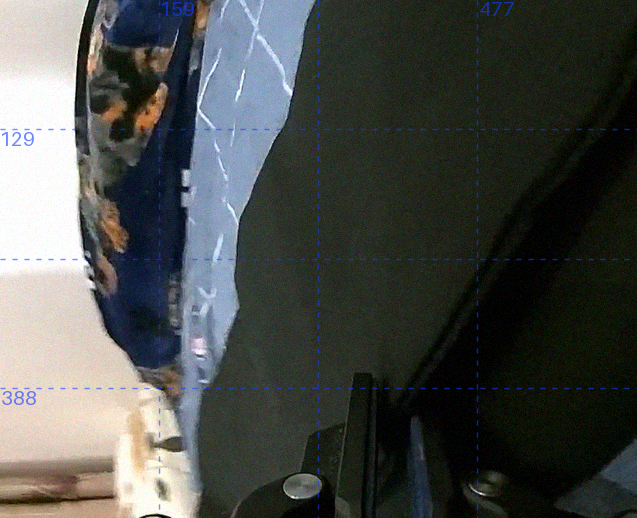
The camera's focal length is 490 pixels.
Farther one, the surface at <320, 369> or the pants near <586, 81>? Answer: The surface at <320, 369>
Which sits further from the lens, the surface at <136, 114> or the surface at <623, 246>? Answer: The surface at <136, 114>
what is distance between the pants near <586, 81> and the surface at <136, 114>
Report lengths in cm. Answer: 49.4 centimeters
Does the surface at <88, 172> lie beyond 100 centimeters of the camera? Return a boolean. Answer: False
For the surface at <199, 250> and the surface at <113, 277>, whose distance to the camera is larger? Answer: The surface at <113, 277>
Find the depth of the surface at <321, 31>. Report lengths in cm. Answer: 16.6 centimeters
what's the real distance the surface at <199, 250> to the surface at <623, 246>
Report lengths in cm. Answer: 44.9 centimeters
